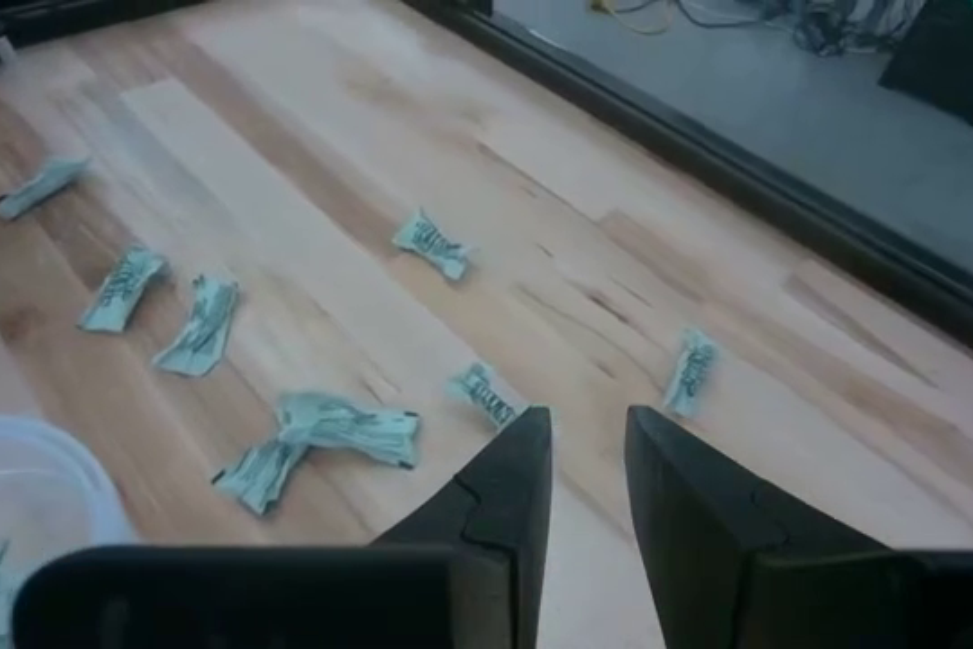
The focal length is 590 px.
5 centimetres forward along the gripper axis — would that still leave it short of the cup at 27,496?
yep

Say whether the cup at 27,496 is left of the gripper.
yep

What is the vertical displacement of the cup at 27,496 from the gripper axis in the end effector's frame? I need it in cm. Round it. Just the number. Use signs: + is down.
+7

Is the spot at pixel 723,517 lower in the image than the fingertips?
yep

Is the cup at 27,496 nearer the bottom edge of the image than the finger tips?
yep

